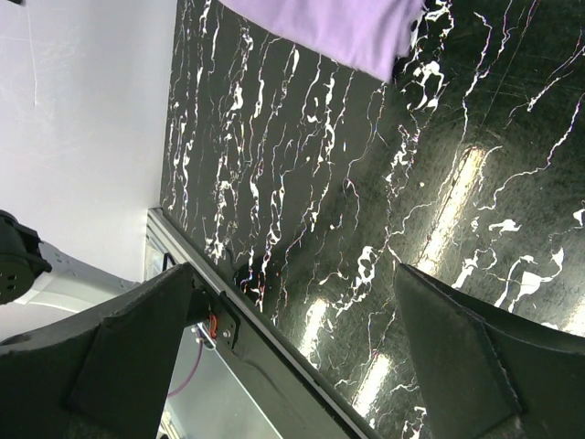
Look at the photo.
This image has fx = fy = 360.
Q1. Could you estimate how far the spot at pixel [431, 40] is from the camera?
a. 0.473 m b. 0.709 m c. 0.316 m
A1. c

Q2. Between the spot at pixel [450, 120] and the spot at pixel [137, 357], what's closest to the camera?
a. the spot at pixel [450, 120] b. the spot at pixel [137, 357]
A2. b

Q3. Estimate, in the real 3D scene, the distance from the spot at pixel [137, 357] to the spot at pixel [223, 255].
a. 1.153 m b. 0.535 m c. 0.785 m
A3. b

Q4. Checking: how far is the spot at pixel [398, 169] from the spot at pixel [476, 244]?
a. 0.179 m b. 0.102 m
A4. b

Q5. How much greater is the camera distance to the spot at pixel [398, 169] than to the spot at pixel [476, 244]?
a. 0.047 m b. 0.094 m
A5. a

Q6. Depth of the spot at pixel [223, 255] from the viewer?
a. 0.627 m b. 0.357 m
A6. a

